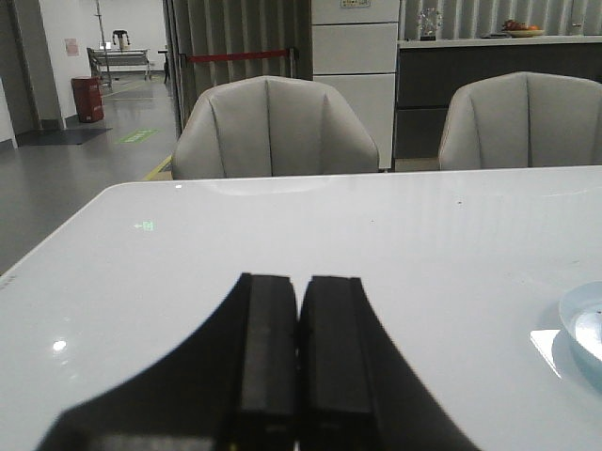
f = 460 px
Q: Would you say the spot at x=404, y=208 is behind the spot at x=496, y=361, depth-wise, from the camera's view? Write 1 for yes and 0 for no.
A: 1
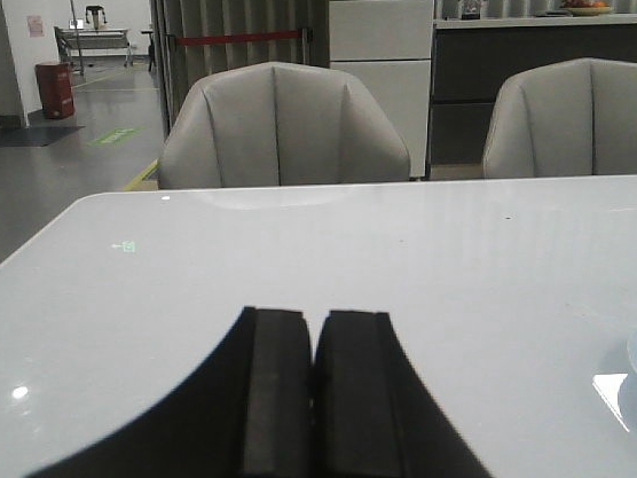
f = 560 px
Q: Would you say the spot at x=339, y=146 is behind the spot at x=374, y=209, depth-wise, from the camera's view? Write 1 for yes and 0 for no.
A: 1
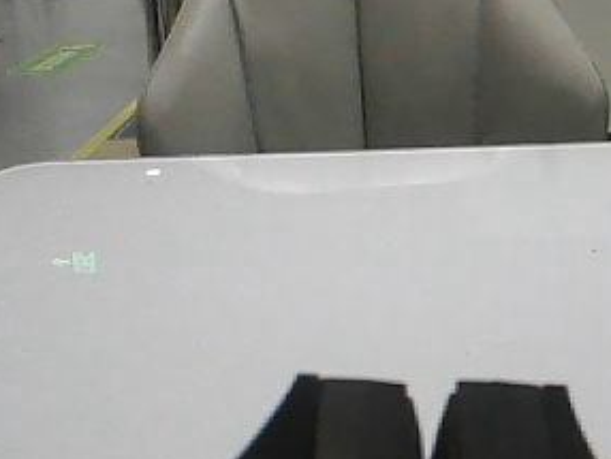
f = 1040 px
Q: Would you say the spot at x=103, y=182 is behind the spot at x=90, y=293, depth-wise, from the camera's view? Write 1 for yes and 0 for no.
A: 1
